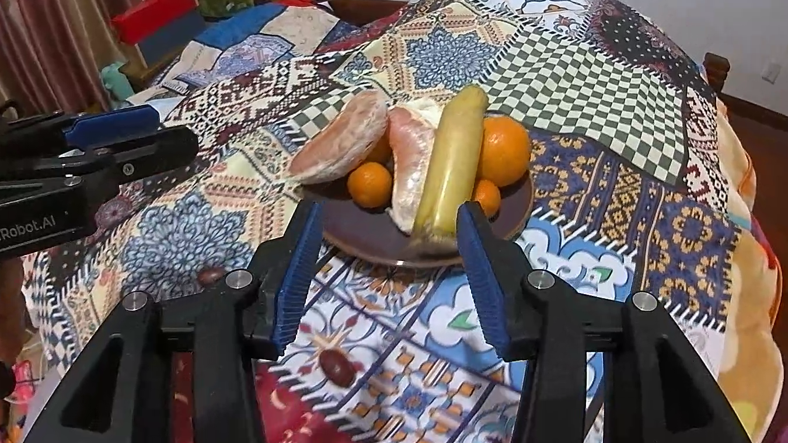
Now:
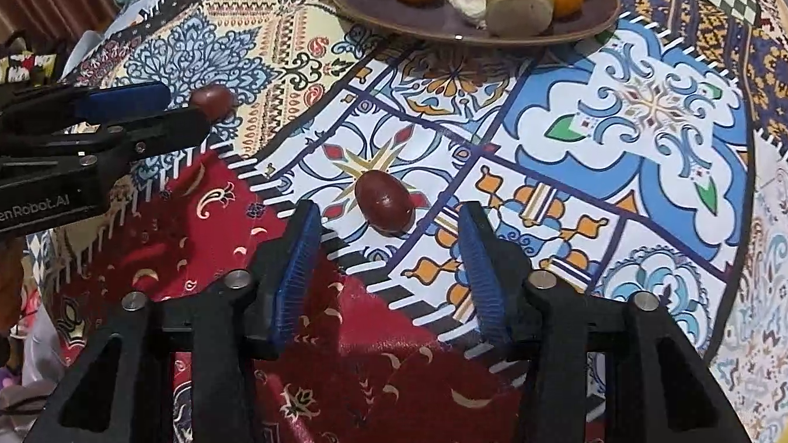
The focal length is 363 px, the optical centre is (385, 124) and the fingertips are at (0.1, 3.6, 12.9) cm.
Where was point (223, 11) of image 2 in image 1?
[217, 192]
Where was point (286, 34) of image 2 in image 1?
[269, 224]
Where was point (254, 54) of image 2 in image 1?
[244, 239]
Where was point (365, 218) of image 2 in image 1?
[325, 376]
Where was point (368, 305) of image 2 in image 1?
[326, 428]
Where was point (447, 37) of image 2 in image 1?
[382, 261]
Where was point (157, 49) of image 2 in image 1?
[165, 218]
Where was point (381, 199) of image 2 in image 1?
[334, 369]
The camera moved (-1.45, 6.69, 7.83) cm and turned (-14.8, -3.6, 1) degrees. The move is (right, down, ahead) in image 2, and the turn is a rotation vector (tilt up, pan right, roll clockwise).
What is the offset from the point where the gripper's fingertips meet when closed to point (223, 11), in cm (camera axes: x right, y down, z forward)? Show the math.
In image 1: (217, 192)
Lens distortion: too large to triangulate
Depth by eye ≈ 23.5 cm
Right of the camera ≈ -11.7 cm
Down from the camera ≈ -8.1 cm
Offset = (right, down, depth) − fingertips = (-11.7, -8.1, 23.5) − (0.1, 3.6, 12.9) = (-11.8, -11.7, 10.6) cm
Is that point where the fingertips would close? no
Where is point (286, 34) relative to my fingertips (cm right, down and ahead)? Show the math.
In image 1: (269, 224)
Lens distortion: too large to triangulate
Depth by eye ≈ 22.1 cm
Right of the camera ≈ -6.3 cm
Down from the camera ≈ -5.8 cm
Offset = (right, down, depth) − fingertips = (-6.3, -5.8, 22.1) − (0.1, 3.6, 12.9) = (-6.4, -9.4, 9.2) cm
Is that point where the fingertips would close? no
